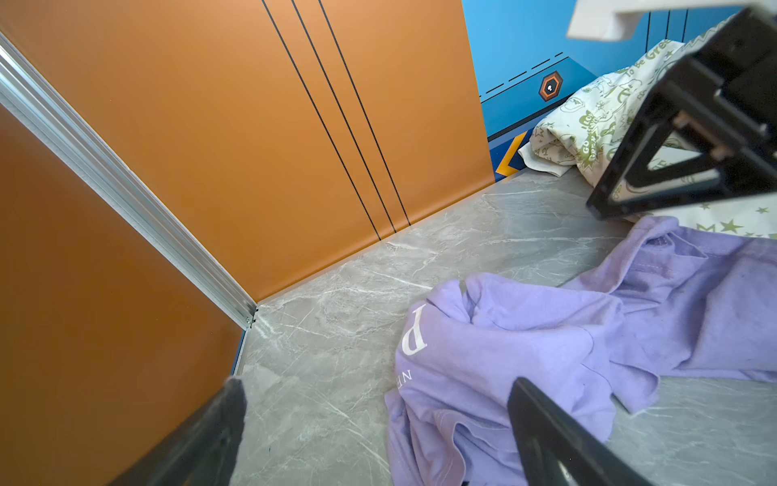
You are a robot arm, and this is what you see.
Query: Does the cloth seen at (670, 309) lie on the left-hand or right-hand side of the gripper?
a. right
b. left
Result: a.
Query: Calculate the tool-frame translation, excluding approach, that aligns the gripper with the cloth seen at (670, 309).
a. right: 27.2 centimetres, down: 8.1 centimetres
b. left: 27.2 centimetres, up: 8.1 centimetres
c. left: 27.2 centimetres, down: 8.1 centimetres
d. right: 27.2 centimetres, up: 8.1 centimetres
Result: a.
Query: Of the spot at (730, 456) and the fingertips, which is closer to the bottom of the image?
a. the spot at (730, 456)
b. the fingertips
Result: a.
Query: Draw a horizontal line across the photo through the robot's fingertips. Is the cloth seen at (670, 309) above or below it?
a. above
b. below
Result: a.
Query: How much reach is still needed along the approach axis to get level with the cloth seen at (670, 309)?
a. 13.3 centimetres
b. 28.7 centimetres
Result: a.
